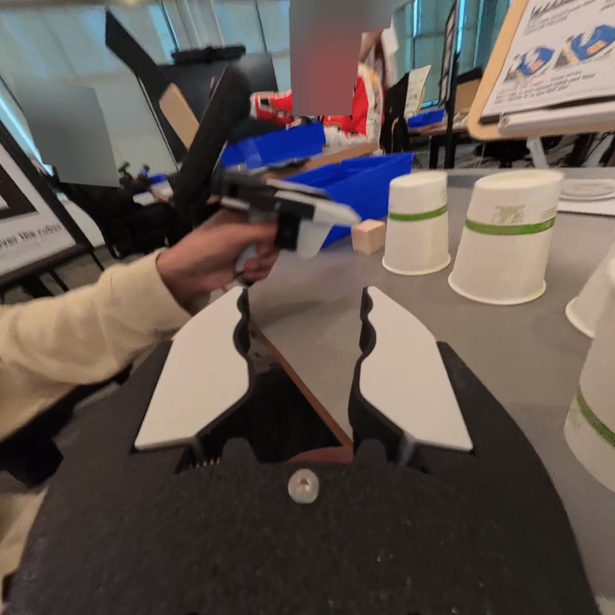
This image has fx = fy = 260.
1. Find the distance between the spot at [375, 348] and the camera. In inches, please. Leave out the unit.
3.4
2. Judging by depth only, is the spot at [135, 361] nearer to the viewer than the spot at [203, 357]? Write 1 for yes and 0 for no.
0
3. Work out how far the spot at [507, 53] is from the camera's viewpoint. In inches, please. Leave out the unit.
15.8
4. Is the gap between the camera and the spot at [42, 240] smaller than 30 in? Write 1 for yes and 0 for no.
1
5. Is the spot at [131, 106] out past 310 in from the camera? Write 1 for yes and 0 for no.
0
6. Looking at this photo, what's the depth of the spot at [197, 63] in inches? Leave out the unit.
122.1
